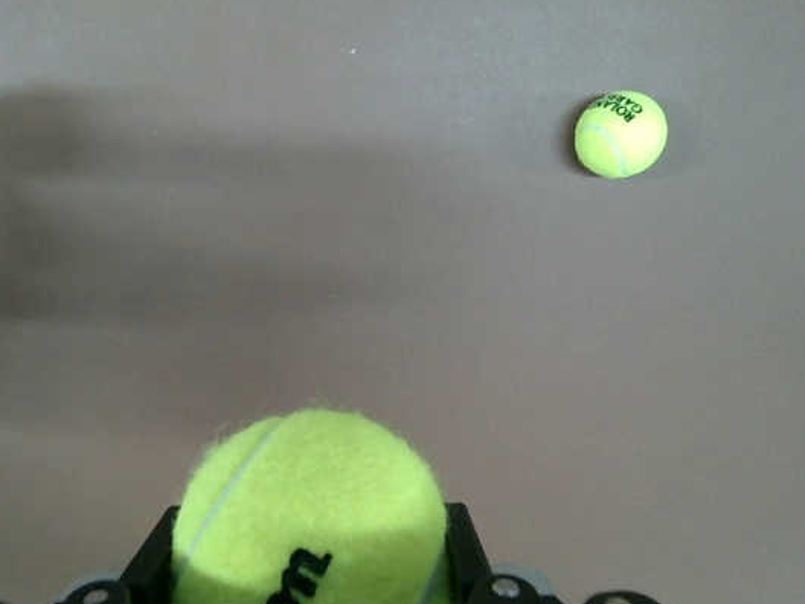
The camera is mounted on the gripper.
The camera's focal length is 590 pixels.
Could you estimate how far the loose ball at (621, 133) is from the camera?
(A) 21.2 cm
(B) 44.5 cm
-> (B) 44.5 cm
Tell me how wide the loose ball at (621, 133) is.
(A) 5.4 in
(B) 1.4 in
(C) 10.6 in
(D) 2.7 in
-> (D) 2.7 in
